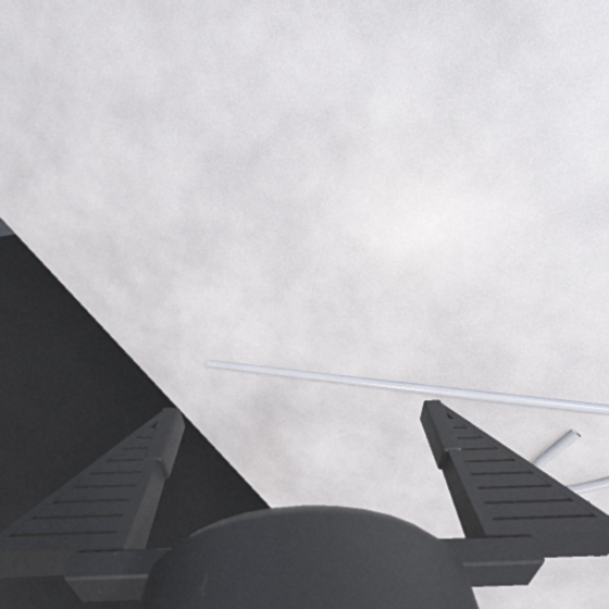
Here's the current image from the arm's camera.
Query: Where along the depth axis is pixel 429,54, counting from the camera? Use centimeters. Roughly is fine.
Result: Around 18 cm.
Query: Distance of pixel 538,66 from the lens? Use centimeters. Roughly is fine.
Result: Its depth is about 17 cm.
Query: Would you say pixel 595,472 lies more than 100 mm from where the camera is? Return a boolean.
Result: true
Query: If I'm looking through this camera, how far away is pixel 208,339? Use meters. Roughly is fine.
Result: 0.27 m from the camera.
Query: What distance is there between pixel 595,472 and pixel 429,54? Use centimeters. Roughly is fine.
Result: It comes to 26 cm.
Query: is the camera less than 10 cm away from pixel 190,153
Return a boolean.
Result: false
